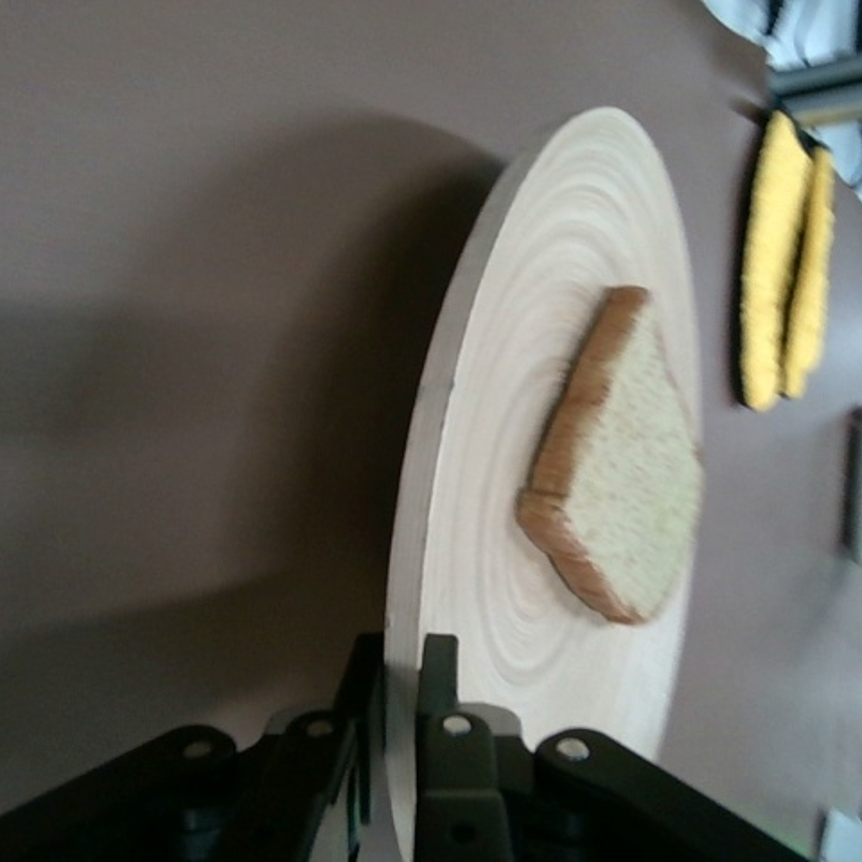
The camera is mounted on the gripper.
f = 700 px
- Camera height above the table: 16 cm
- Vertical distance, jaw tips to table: 6 cm
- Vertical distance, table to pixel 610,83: 0 cm
